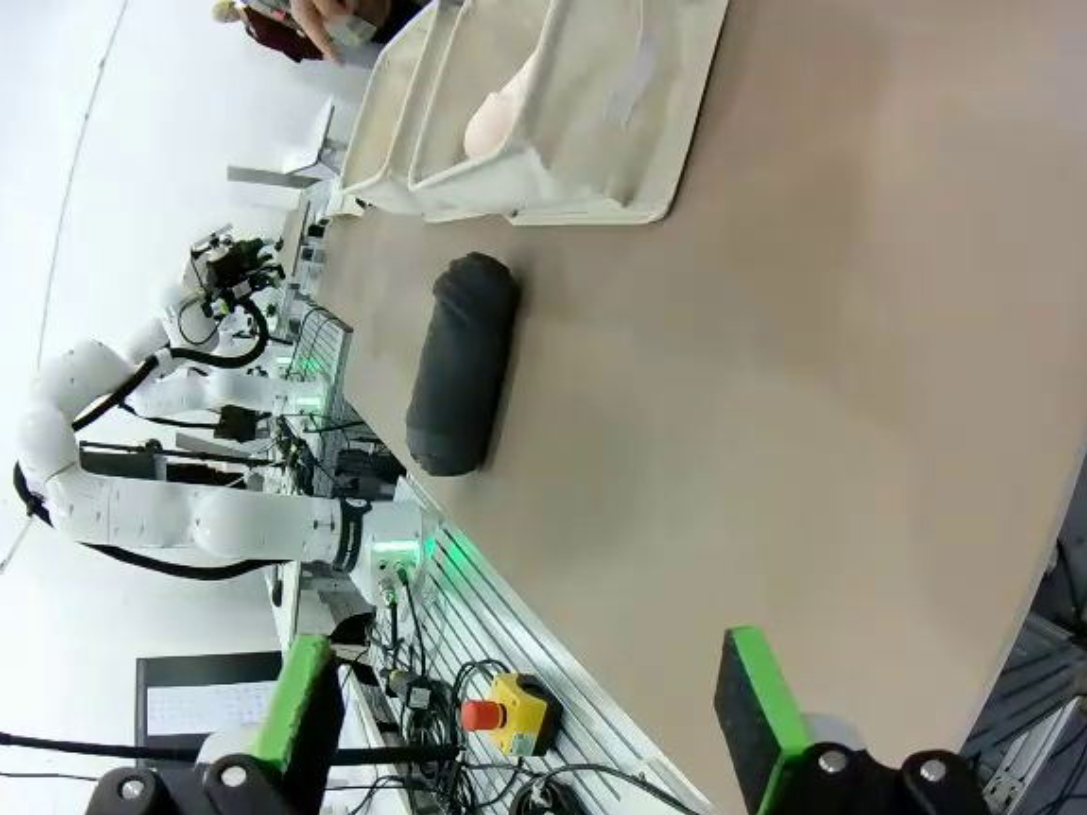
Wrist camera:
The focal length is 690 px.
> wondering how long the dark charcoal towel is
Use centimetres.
21.2
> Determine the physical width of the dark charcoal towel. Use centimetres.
8.2
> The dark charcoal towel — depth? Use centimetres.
61.9
